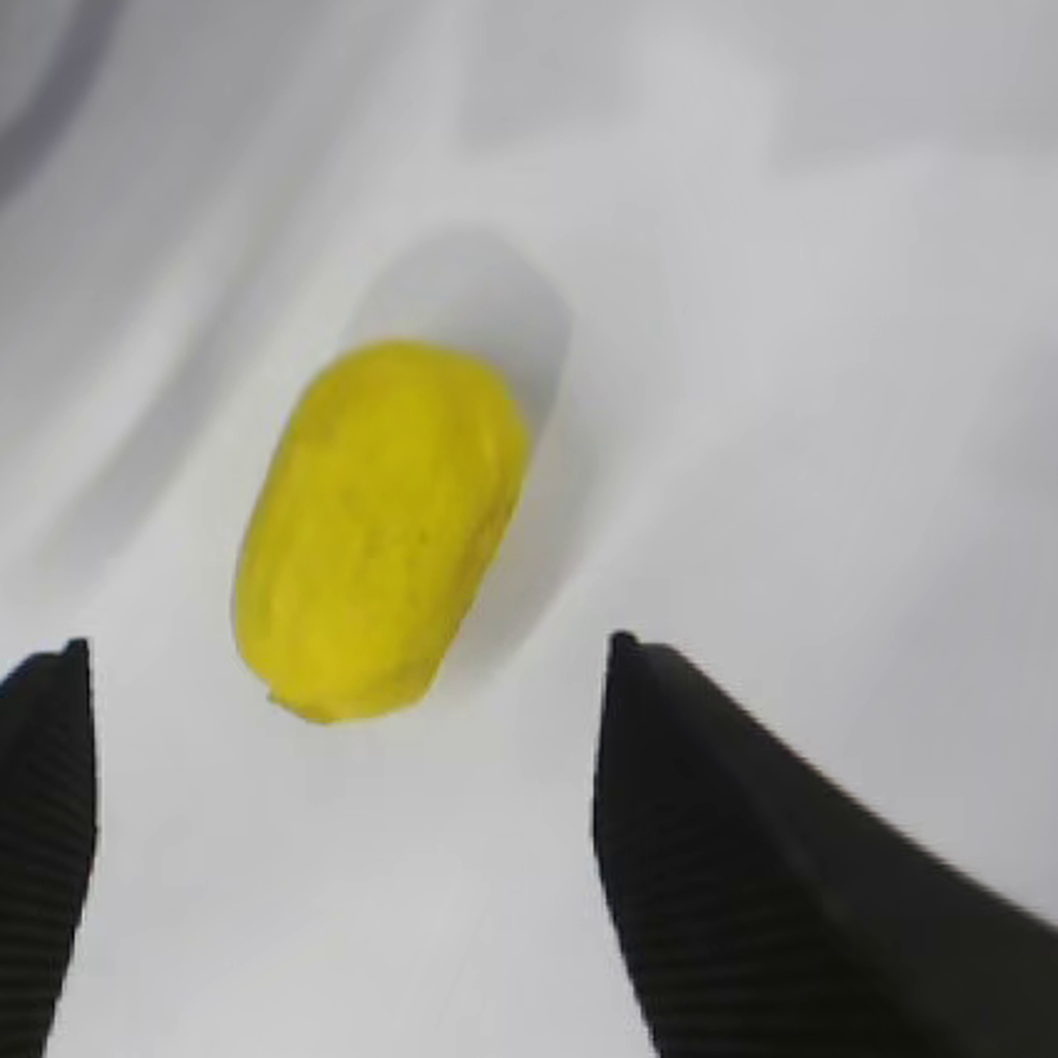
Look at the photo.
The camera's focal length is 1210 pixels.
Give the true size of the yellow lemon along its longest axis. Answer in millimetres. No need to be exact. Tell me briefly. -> Best guess, 64 mm.
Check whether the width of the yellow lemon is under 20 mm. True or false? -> false
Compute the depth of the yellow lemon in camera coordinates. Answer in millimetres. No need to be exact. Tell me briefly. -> I'd estimate 187 mm.
